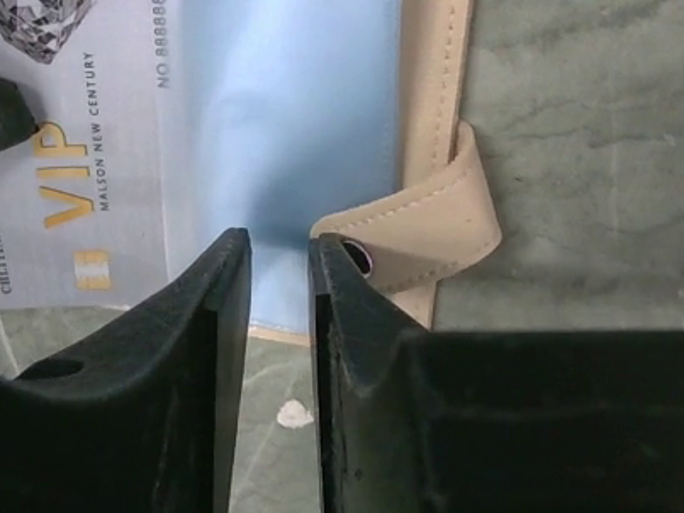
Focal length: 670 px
* **forward reach from the gripper tips to the white credit card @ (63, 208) (cm):** 1.2
* **TCP lateral offset to the white credit card (cm):** left 5.5
